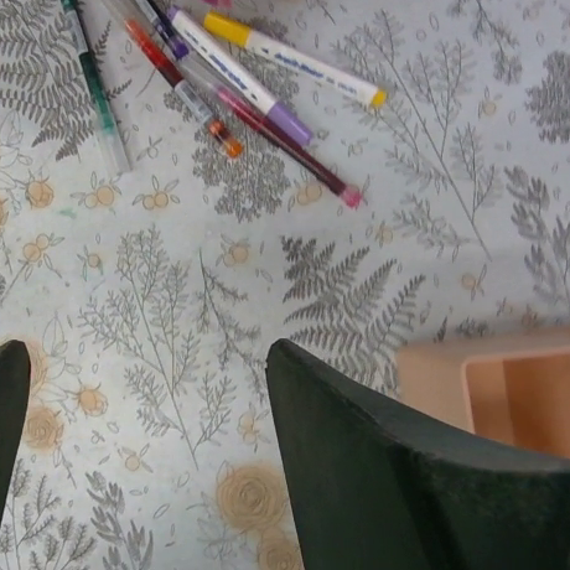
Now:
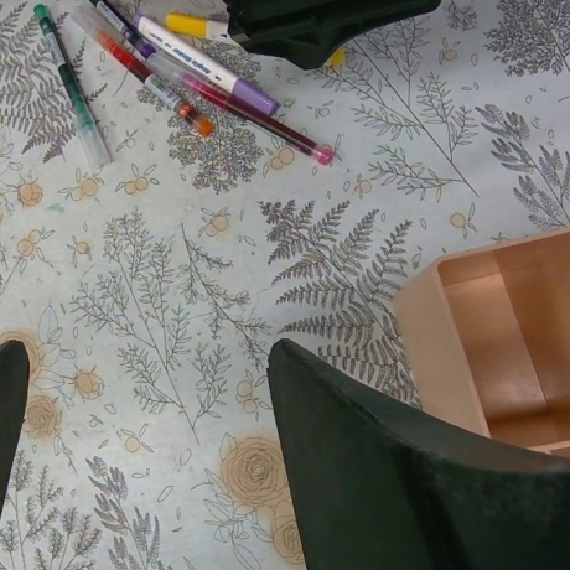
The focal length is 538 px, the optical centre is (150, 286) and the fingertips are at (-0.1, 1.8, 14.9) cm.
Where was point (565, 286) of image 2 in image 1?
[566, 379]
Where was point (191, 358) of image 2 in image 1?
[197, 386]
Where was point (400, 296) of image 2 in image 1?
[405, 350]
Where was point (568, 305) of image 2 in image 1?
[564, 391]
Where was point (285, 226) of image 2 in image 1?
[304, 265]
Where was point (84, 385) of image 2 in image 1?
[88, 402]
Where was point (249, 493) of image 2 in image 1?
[241, 517]
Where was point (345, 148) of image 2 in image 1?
[372, 191]
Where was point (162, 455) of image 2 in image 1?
[161, 475]
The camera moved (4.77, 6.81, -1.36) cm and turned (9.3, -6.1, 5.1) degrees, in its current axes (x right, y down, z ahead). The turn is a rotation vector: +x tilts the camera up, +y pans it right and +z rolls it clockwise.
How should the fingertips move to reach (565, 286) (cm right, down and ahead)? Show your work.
Match in image 1: (566, 379)
Lens distortion: small
Without the rotation = (566, 379) rotated by (-9.3, 6.1, -5.1) degrees = (698, 440)
Disparity in y = 440 - 286 = 154 px
Pixels from centre = 440 - 286 = 154 px
Depth = (focal length * move down - pixels from centre * move ahead) / disparity = (538 * 6.81 - 154 * (-1.36)) / 154 = (3663.78 - (-209.44)) / 154 = 3873.22 / 154 = 25.2 cm
Right of the camera: about 19.8 cm
Down from the camera: about 0.0 cm
From the fingertips = (right, down, depth) - fingertips = (19.8, 0.0, 25.2) - (-0.1, 1.8, 14.9) = (19.9, -1.8, 10.3) cm
Would closing now pinch that exact spot? no
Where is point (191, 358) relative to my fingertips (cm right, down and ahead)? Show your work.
Match in image 1: (197, 386)
Lens distortion: small
Without the rotation = (197, 386) rotated by (-9.3, 6.1, -5.1) degrees = (272, 475)
Disparity in y = 475 - 358 = 117 px
Pixels from centre = 475 - 286 = 189 px
Depth = (focal length * move down - pixels from centre * move ahead) / disparity = (538 * 6.81 - 189 * (-1.36)) / 117 = (3663.78 - (-257.04)) / 117 = 3920.82 / 117 = 33.5 cm
Right of the camera = (x - centre x) * depth / focal length = (191 - 150) * 33.5 / 538 = 2.6 cm
Down from the camera = (y - centre y) * depth / focal length = (358 - 286) * 33.5 / 538 = 4.5 cm
From the fingertips = (right, down, depth) - fingertips = (2.6, 4.5, 33.5) - (-0.1, 1.8, 14.9) = (2.7, 2.7, 18.6) cm
Would closing now pinch that exact spot? no
